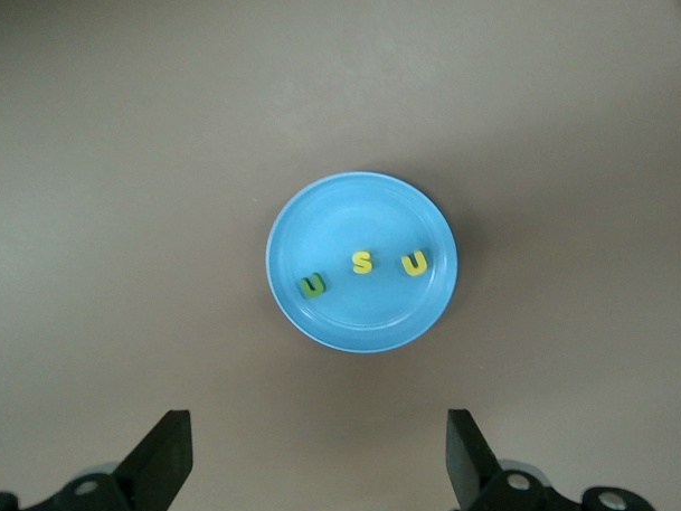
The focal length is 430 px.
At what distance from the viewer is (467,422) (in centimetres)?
13.7

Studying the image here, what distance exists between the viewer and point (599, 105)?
1.334 ft

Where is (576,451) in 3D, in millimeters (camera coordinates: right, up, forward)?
(285, -236, 514)

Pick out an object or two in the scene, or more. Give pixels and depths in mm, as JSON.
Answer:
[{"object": "yellow arch letter", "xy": [414, 263], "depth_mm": 460}, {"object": "blue plate", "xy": [361, 318], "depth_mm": 482}, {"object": "olive-green arch letter", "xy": [312, 285], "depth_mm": 480}]

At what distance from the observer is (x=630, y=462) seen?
0.511m

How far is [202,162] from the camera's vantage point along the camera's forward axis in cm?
45.8

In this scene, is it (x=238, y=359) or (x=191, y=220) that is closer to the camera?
(x=191, y=220)

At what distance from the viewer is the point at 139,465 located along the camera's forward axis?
115 millimetres

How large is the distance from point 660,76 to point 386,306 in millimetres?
343

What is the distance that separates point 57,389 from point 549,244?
0.621 metres

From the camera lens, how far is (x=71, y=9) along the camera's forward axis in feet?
1.402

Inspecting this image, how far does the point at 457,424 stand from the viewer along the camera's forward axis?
0.448 ft

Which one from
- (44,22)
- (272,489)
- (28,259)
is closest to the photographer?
(44,22)

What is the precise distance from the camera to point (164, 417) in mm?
146

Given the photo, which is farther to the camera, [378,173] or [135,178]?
[135,178]

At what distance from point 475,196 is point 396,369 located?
0.217m

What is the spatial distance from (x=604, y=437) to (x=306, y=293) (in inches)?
15.46

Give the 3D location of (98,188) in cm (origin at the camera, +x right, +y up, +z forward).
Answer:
(-26.5, 7.4, 47.7)
